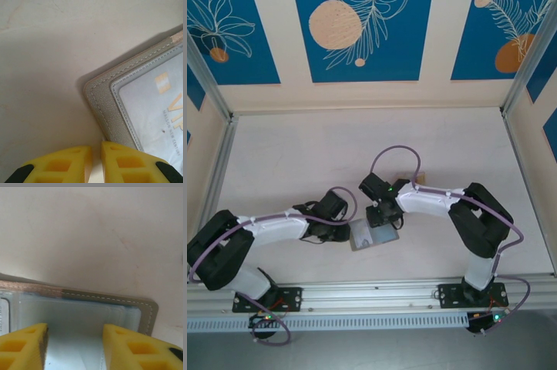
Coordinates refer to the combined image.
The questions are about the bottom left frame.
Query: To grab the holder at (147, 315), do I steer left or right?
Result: Right
